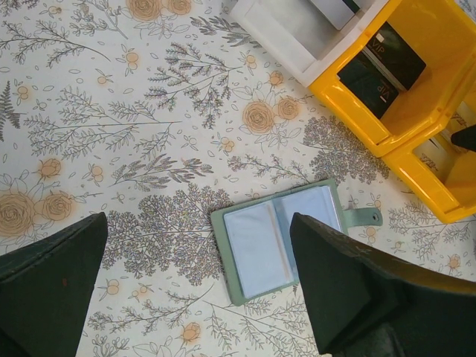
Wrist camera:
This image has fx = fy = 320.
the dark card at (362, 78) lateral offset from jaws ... 0.20 m right
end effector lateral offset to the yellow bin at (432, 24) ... 0.29 m right
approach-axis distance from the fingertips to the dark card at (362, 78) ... 0.28 m
